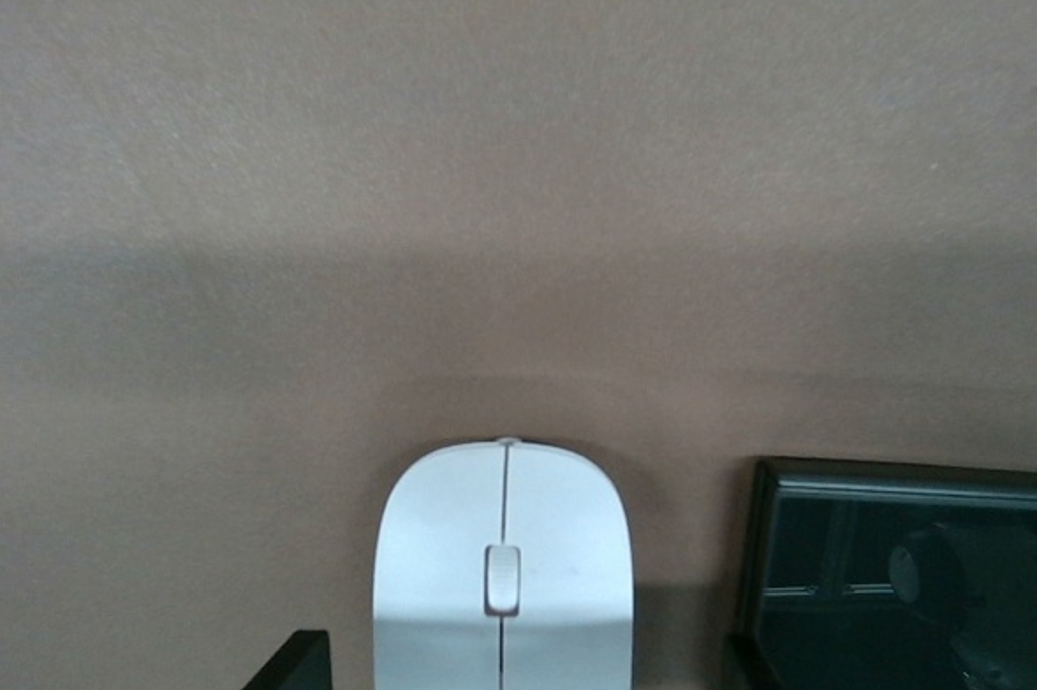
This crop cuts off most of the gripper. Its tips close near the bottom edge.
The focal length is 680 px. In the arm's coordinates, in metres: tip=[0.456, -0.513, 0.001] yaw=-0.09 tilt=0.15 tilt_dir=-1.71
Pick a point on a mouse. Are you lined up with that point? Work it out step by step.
Mouse: pixel (504, 631)
Going straight down, the gripper lands at: (526, 672)
Gap right in the image ≈ -0.002 m
Gap up in the image ≈ 0.022 m
Image right, in the arm's axes = (cos(yaw), sin(yaw)) = (cos(-0.09), sin(-0.09)) = (0.996, -0.090)
Image up, in the arm's axes = (-sin(yaw), cos(yaw)) = (0.090, 0.996)
Move = gap right × image right + gap up × image up = -0.002 × (0.996, -0.090) + 0.022 × (0.090, 0.996) = (0.000, 0.022) m
Target = tip + move = (0.456, -0.513) + (0.000, 0.022) = (0.456, -0.491) m
Length of the move = √(0.000² + 0.022²) = 0.022 m
Lined up (within 0.02 m)? 0.022 ≥ 0.02, so no
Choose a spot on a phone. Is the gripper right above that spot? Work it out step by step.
Phone: pixel (914, 595)
Going straight down, the gripper lands at: (526, 672)
Gap right in the image ≈ 0.088 m
Gap up in the image ≈ 0.021 m
Image right, in the arm's axes = (cos(yaw), sin(yaw)) = (cos(-0.09), sin(-0.09)) = (0.996, -0.090)
Image up, in the arm's axes = (-sin(yaw), cos(yaw)) = (0.090, 0.996)
Move = gap right × image right + gap up × image up = 0.088 × (0.996, -0.090) + 0.021 × (0.090, 0.996) = (0.090, 0.013) m
Target = tip + move = (0.456, -0.513) + (0.090, 0.013) = (0.546, -0.500) m
Length of the move = √(0.090² + 0.013²) = 0.091 m
Lined up (within 0.02 m)? 0.091 ≥ 0.02, so no
